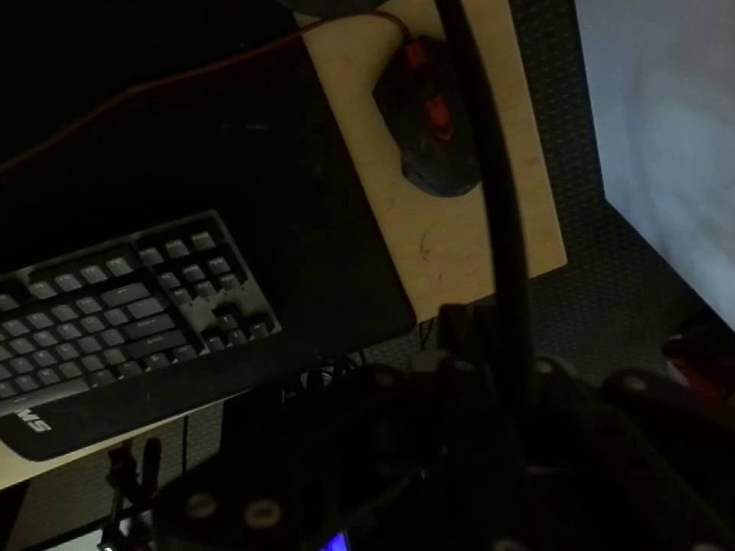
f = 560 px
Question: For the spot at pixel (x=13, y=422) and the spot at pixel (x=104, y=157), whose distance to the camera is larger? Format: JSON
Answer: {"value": "spot at pixel (x=13, y=422)"}

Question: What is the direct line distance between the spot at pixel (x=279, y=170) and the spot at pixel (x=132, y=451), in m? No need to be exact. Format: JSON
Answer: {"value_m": 0.54}

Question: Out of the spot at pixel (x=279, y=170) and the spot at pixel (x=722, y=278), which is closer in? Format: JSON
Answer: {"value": "spot at pixel (x=279, y=170)"}

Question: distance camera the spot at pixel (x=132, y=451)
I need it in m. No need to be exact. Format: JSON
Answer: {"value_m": 0.76}

